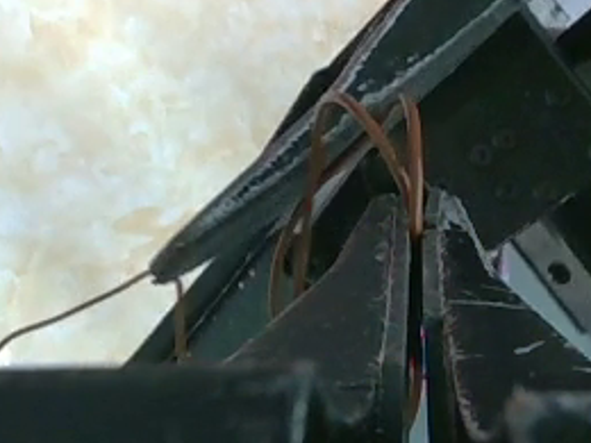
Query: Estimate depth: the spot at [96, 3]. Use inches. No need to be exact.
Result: 20
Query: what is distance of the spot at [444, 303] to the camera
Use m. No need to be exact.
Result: 0.10
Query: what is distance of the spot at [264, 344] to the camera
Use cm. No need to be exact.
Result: 9
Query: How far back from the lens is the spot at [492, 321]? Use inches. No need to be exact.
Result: 4
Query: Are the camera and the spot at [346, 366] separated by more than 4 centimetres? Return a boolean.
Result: true
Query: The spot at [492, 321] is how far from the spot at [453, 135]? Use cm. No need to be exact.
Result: 12
